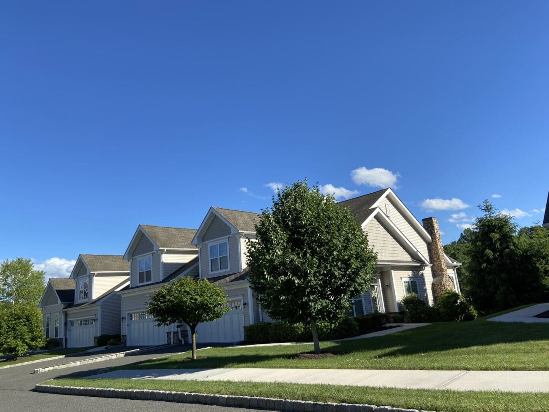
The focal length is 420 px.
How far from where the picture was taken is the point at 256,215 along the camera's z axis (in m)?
26.8

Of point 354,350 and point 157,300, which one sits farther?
point 157,300

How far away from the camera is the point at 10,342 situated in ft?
89.9

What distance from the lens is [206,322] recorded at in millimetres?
23984

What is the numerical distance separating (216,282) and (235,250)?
7.42ft

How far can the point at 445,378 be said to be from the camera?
7.98m

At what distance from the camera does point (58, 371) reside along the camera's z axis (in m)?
18.6

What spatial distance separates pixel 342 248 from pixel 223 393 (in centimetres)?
585

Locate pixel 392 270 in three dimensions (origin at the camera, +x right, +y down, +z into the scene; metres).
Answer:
(6.86, 3.75, 24.31)

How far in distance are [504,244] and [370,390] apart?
66.2 feet

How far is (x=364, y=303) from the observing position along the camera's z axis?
22.4 m

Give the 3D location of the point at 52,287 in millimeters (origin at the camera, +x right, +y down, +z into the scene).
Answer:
(-21255, 7791, 39875)

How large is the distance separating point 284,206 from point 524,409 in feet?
30.4

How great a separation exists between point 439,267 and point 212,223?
15590 mm

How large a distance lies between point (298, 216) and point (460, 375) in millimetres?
6595

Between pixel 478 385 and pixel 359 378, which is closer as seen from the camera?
pixel 478 385

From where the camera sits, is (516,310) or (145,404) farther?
(516,310)

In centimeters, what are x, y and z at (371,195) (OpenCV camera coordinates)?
(642, -69, 2747)

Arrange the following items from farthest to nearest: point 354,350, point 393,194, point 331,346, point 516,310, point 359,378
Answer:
point 393,194, point 516,310, point 331,346, point 354,350, point 359,378

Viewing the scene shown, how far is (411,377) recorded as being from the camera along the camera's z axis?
8.36 m

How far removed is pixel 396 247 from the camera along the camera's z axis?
25.9 m

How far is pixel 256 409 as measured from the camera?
316 inches

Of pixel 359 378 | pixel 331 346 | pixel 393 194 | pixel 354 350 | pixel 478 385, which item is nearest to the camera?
pixel 478 385
